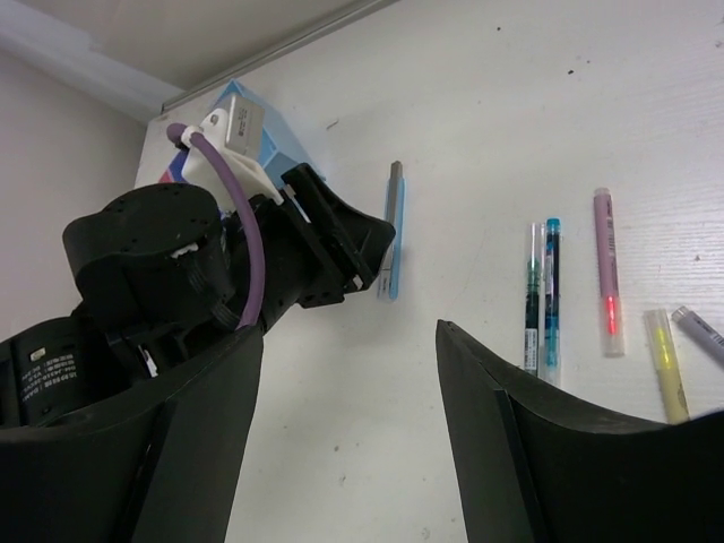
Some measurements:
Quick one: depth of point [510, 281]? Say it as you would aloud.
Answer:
Three hundred fifty-six millimetres
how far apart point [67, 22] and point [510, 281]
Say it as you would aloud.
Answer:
Seven hundred ninety-five millimetres
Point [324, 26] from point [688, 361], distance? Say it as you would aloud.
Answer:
Five hundred fifty-five millimetres
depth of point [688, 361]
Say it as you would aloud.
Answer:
Two hundred seventy-seven millimetres
